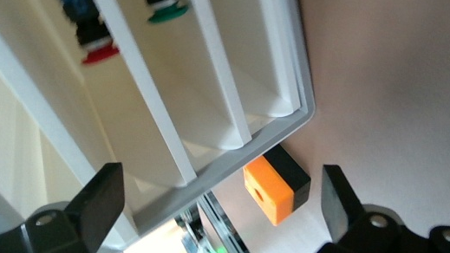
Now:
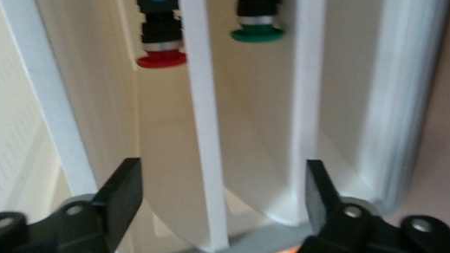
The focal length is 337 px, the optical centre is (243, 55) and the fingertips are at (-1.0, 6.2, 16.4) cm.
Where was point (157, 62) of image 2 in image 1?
[97, 57]
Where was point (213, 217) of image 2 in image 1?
[180, 163]
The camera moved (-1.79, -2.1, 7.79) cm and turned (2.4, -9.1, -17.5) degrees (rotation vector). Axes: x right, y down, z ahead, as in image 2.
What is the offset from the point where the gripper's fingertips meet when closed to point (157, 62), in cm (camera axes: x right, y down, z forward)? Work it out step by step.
Same point in image 1: (97, 57)
Lens distortion: small
With the camera's turn undone = (97, 57) rotated by (-2.4, 9.1, 17.5) degrees = (160, 37)
Disparity in y = 37 - 62 = -25 px
Pixels from centre = 37 - 55 = -18 px
Depth = (focal length · move down - pixels from centre · move ahead) / disparity = (337 · (-2.1) - (-18) · 7.79) / (-25) = (-707.7 - (-140.22)) / (-25) = -567.48 / (-25) = 22.7 cm
Right of the camera = (x - centre x) · depth / focal length = (157 - 243) · 22.7 / 337 = -5.8 cm
Down from the camera = (y - centre y) · depth / focal length = (62 - 55) · 22.7 / 337 = 0.5 cm
Offset = (right, down, depth) - fingertips = (-5.8, 0.5, 22.7) - (-1.0, 6.2, 16.4) = (-4.8, -5.7, 6.3) cm
Between the fingers? no
